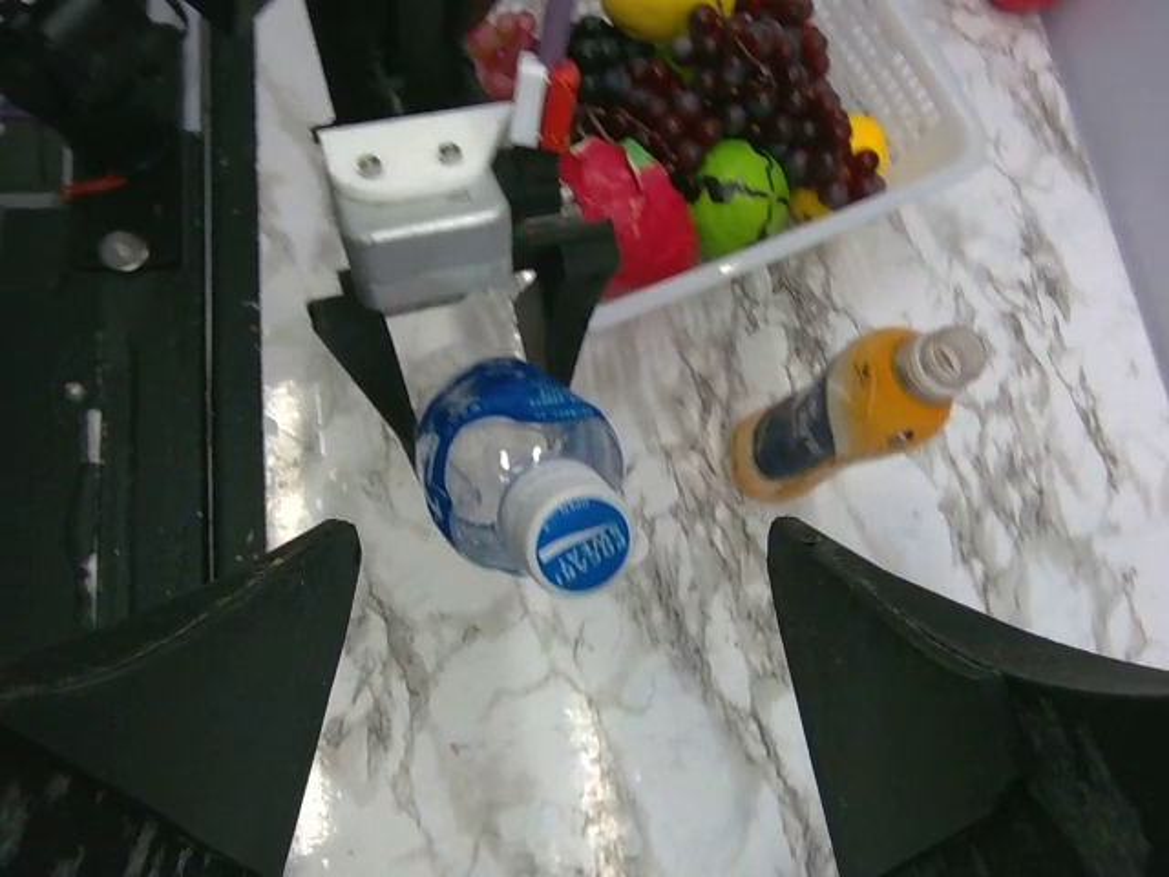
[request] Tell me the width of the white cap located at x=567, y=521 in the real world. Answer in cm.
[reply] 2.7 cm.
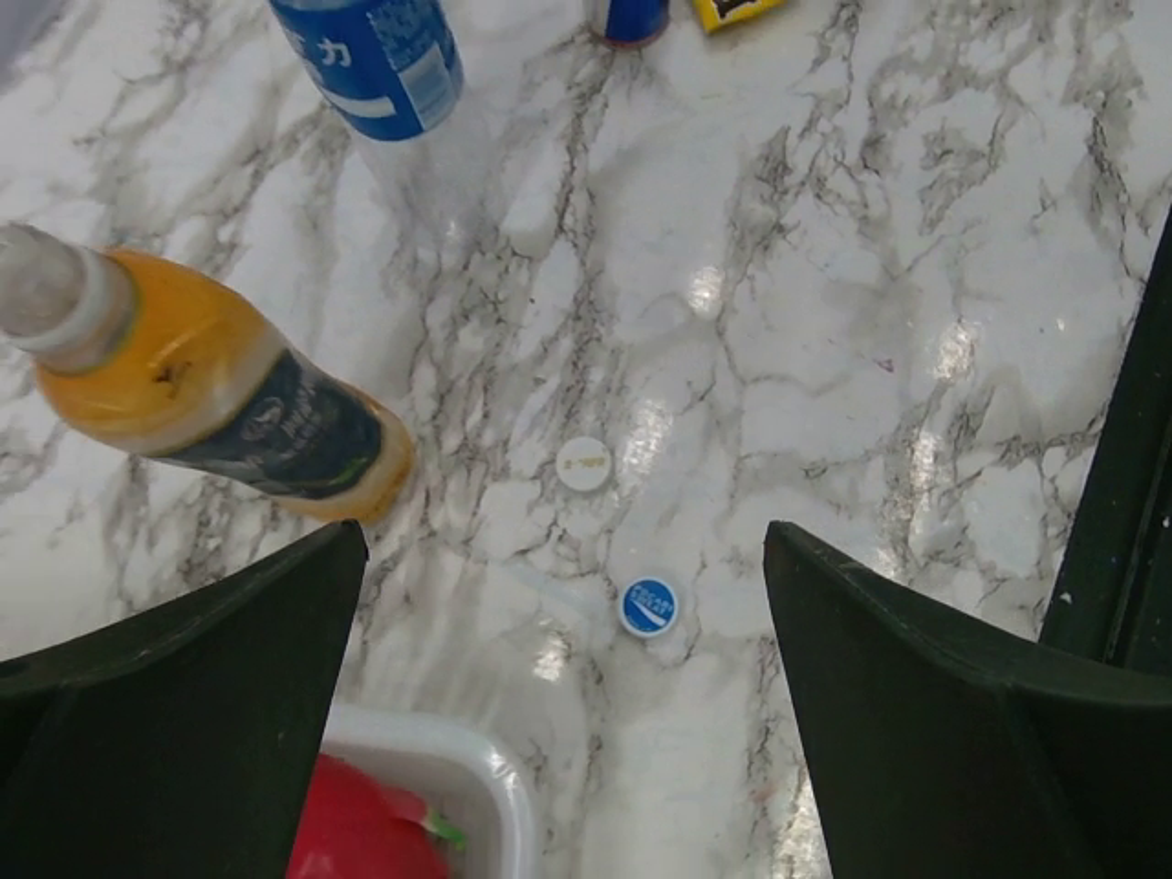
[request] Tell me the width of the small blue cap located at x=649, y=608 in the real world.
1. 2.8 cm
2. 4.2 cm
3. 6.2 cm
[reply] 1
